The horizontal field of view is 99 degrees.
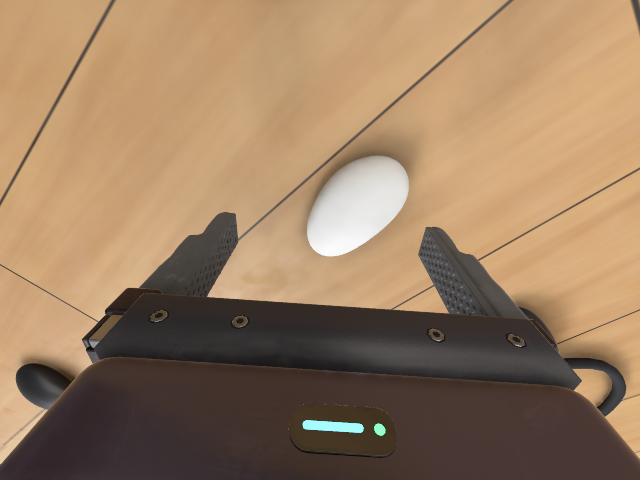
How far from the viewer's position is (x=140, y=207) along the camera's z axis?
206 mm

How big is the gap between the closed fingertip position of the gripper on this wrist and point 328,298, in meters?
0.099

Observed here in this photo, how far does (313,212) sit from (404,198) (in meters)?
0.061

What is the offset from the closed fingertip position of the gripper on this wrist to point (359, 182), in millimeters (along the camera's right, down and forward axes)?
(19, -33, 8)

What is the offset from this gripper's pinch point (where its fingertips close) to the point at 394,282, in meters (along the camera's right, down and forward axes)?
(0.058, 0.040, 0.070)

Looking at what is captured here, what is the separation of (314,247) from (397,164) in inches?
3.14

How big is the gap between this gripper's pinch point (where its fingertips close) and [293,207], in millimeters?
51

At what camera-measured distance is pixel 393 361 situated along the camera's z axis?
0.205ft

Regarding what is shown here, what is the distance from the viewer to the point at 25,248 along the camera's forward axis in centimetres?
22.7

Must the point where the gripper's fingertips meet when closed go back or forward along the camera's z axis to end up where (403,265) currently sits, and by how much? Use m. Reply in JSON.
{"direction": "forward", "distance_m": 0.061}

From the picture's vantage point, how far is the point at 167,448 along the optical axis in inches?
1.75

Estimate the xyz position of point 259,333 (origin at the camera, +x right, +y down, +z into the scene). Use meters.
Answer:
(-0.015, 0.023, 0.067)

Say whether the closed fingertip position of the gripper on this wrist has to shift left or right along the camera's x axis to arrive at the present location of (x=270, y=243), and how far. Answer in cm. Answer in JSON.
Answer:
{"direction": "left", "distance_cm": 4.5}

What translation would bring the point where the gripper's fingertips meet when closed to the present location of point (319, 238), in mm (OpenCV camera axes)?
(-6, 2, 29)

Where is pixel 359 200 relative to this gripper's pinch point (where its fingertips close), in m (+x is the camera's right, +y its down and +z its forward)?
(0.019, -0.022, 0.009)

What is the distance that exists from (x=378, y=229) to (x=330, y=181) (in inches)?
1.78

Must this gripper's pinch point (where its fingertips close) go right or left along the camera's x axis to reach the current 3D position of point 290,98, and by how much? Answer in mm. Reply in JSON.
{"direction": "left", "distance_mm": 24}

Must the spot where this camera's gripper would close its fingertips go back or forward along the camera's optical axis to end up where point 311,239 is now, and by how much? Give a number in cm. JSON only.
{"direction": "forward", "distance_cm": 3.4}

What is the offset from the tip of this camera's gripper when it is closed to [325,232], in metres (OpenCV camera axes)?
(-0.002, -0.002, 0.024)

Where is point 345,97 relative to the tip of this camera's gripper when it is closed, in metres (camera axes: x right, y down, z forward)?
(0.010, -0.083, 0.002)
